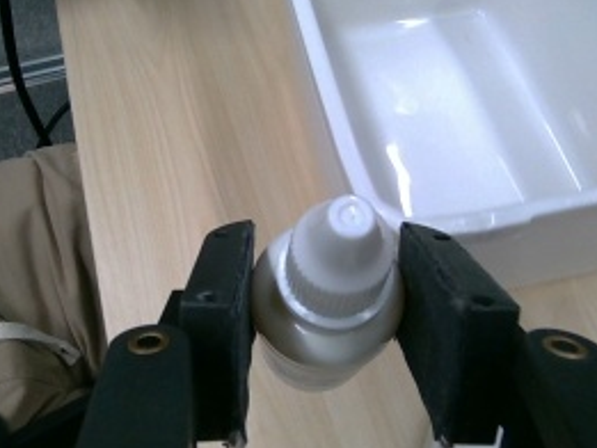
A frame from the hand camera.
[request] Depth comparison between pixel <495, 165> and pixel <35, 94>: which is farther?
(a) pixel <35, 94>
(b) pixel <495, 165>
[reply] a
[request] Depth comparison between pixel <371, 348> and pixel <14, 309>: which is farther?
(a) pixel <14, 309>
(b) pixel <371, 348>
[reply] a
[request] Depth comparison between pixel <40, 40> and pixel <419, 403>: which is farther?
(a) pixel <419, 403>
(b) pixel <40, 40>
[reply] b
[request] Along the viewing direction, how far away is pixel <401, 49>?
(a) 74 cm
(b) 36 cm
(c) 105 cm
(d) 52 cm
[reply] b
